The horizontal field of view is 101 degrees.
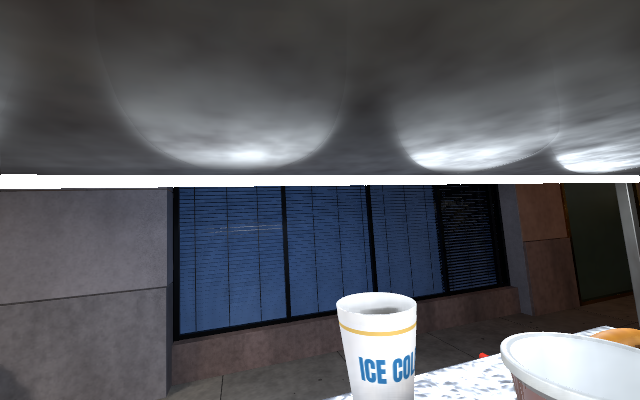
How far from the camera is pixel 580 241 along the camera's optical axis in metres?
5.30

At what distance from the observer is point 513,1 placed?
14.8 cm

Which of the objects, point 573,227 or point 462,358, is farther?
point 573,227

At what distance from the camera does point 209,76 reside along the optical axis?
201 mm

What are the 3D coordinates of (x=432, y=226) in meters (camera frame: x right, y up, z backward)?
(2.029, -0.478, -4.798)

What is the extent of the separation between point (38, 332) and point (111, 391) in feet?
3.08

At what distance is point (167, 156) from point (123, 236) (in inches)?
130.15

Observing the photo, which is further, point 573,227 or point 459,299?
point 573,227

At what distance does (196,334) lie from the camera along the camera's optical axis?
133.71 inches

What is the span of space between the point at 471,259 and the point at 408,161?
5.38 metres

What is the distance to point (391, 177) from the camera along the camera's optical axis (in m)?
0.62

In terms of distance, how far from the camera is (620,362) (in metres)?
0.21

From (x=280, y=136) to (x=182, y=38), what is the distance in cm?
18.3

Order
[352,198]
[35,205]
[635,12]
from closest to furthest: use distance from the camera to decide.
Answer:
[635,12], [35,205], [352,198]

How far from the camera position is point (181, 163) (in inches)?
17.36

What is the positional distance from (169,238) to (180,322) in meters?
1.16

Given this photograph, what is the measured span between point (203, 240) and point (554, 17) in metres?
4.02

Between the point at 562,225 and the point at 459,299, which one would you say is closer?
the point at 459,299

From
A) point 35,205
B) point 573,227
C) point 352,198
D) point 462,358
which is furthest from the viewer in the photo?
point 573,227

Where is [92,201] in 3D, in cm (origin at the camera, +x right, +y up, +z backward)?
(-252.2, -1.7, -294.9)

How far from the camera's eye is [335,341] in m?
3.77

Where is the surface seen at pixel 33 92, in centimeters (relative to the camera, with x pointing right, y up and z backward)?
(-22.5, 8.4, -20.9)

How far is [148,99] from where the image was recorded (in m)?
0.23
